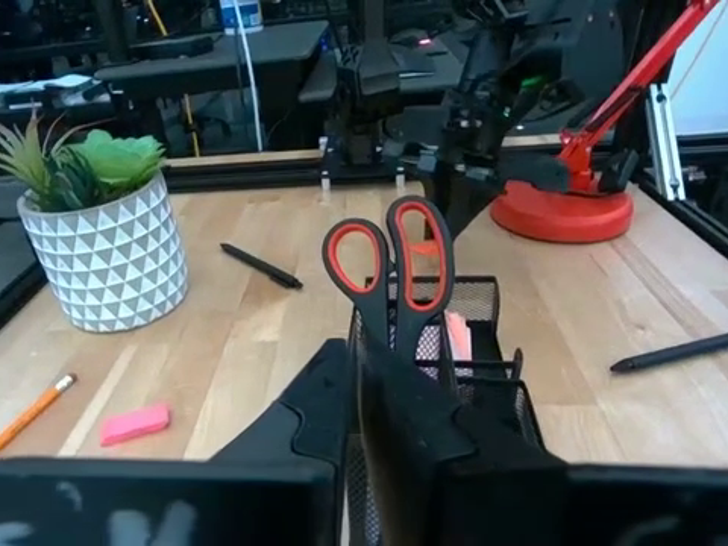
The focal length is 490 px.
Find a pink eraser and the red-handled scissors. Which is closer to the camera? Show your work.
Pink eraser: at (144, 422), depth ≈ 35.7 cm
Red-handled scissors: at (417, 311), depth ≈ 27.1 cm
Comparison: 27.1 < 35.7
Closer: red-handled scissors
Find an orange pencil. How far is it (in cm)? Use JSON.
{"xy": [32, 414], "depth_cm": 37.7}
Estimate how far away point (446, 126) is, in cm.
42.0
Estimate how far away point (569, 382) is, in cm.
35.7
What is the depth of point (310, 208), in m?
0.664
